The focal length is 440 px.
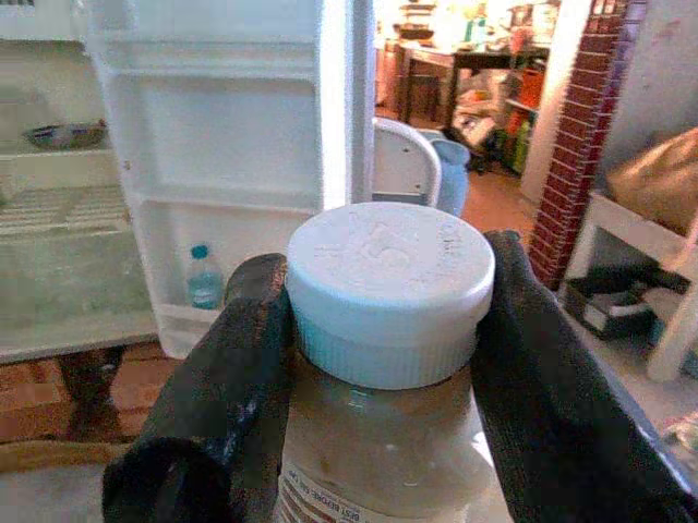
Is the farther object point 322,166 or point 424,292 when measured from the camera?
point 322,166

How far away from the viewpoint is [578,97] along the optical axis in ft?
4.587

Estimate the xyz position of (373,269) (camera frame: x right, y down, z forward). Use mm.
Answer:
(4, 2, 74)

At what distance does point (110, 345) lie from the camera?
0.951 m

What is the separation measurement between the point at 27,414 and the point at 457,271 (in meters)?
1.283

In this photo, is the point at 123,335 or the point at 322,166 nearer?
the point at 322,166

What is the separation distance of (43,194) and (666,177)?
1.564 meters

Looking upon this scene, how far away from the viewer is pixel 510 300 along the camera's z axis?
74 millimetres

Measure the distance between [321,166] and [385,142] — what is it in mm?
218

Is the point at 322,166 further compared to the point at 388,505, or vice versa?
the point at 322,166

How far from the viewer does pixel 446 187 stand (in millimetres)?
892

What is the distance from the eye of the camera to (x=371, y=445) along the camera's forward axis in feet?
0.268

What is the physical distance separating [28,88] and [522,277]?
4.008ft

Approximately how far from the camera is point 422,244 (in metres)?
0.081

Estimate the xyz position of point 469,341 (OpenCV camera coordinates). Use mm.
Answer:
(21, 14, 75)

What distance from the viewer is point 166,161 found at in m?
0.742

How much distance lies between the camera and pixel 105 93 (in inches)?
25.53

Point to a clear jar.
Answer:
(384,426)
